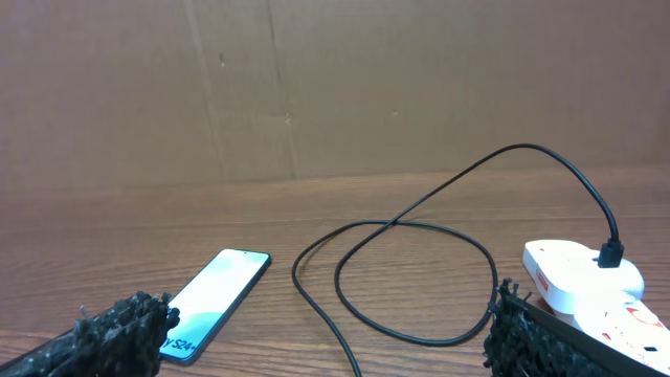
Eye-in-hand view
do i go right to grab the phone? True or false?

False

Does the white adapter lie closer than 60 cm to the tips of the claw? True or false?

True

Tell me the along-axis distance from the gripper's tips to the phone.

20.9 cm

